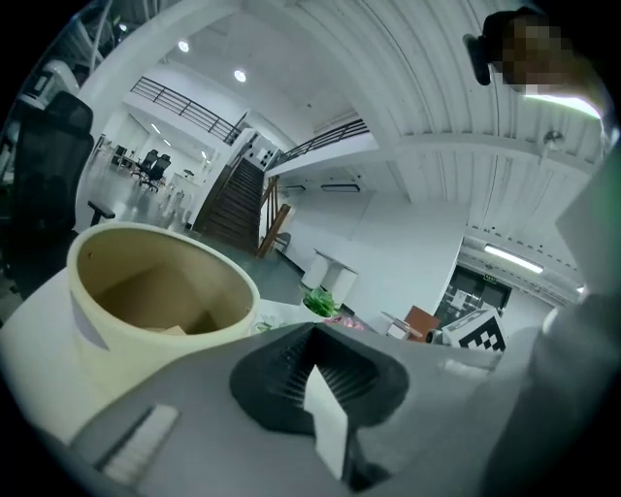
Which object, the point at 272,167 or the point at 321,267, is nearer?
the point at 321,267

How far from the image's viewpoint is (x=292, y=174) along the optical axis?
367.7cm

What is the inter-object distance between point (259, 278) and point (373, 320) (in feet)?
6.24

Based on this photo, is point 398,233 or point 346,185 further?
point 346,185

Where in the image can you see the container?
(147, 311)

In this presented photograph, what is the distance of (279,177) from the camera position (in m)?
4.20

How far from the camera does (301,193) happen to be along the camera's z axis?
4.57 metres

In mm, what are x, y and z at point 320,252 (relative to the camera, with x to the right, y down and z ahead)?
(151, 37, 2727)

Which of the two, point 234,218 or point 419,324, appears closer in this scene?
point 419,324

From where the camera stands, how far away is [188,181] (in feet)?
6.18

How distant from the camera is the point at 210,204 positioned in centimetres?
213.5

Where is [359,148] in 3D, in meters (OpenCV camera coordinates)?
(0.697, -1.536, 1.865)

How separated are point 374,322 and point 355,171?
2.79 metres

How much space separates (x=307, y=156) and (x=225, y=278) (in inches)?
141.14

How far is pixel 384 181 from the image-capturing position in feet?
8.06

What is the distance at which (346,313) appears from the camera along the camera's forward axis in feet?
8.22

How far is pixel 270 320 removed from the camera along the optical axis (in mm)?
285

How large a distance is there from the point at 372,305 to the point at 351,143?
2697 millimetres
